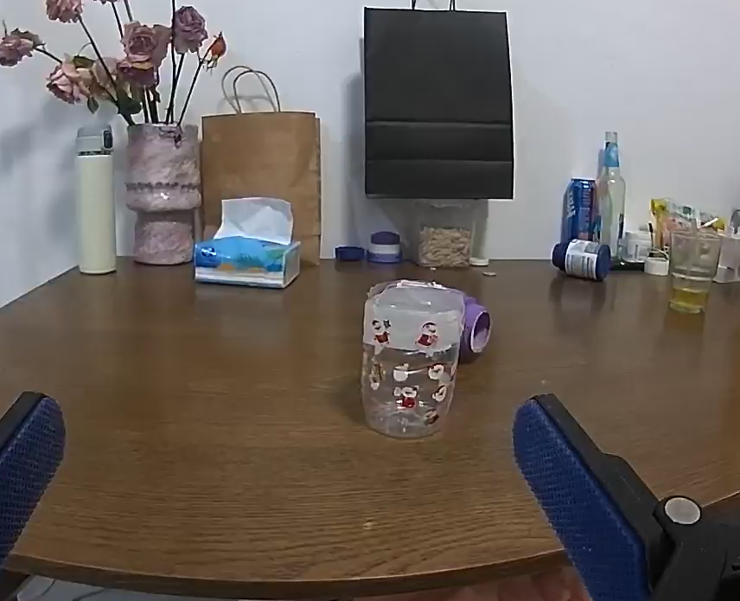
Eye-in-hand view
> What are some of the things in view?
Table, flowers, vase, bags, tissues, clear container, bottles
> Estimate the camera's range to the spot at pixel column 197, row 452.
308 mm
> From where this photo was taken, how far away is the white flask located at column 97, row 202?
721 mm
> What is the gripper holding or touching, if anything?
Nothing
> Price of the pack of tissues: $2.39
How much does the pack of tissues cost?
The pack of tissues costs $2.39.
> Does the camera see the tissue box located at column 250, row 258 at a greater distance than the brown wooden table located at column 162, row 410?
yes
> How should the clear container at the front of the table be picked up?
Grip it gently around its sides so the thin clear walls don't get crushed.
